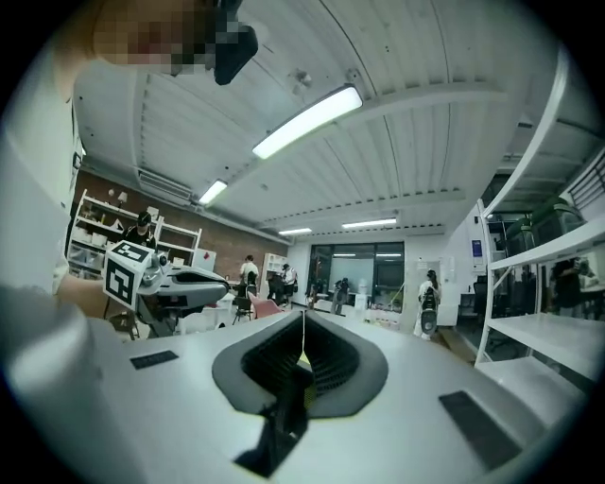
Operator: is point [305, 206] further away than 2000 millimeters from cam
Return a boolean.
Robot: True
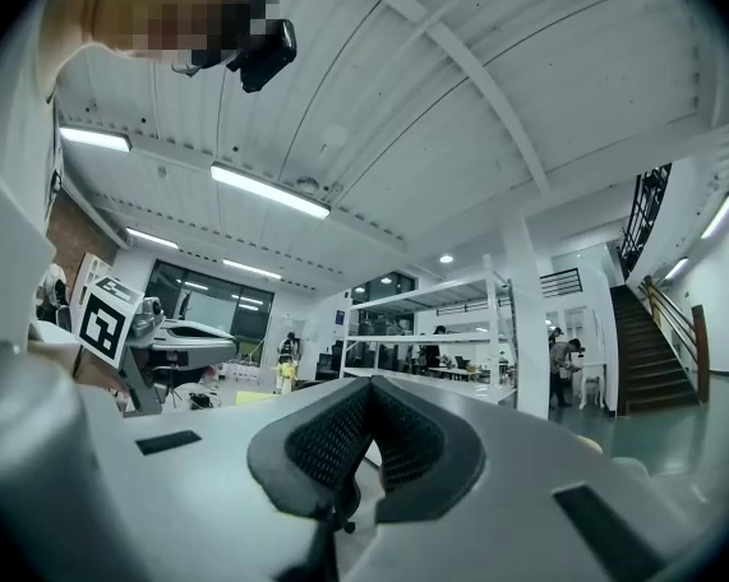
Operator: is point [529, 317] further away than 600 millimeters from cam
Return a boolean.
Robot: True
